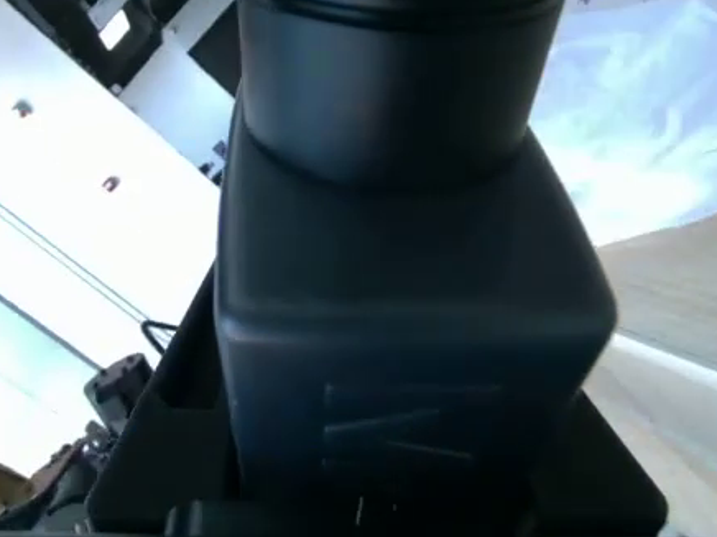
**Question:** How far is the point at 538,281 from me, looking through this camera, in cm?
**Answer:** 5.6 cm

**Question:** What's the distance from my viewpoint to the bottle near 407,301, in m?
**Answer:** 0.053 m

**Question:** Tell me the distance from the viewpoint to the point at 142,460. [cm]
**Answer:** 6.9 cm

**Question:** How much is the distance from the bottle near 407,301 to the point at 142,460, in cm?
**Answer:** 4.3 cm

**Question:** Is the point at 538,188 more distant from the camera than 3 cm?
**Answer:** yes

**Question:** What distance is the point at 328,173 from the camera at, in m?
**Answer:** 0.061 m

